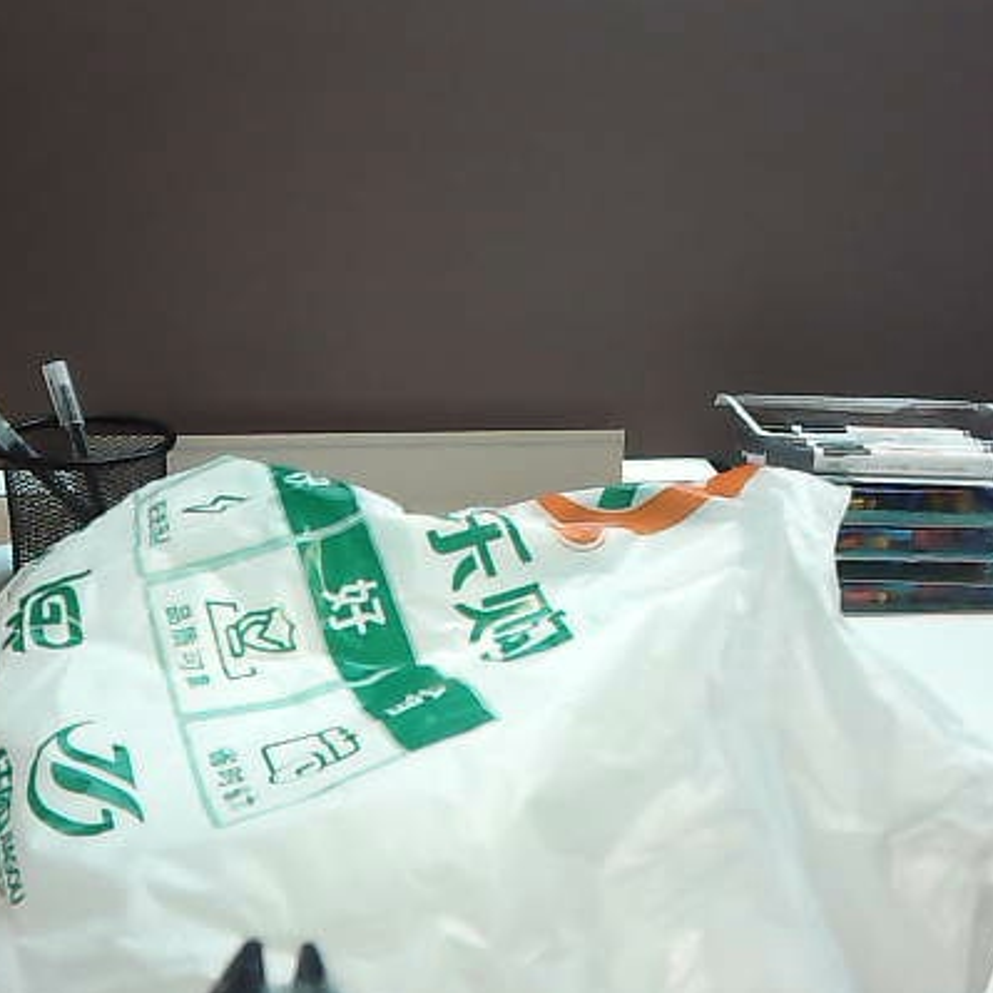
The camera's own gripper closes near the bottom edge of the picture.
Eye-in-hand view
1. What's the horizontal offset of the bag near (628, 852) from the tool tip in this view in centimetres? Tell me briefly.
6.4 cm right, more or less.
2. For this image, determine the depth of the bag near (628, 852). (in centimetres) Tell me briefly.
It's 26.5 cm away.
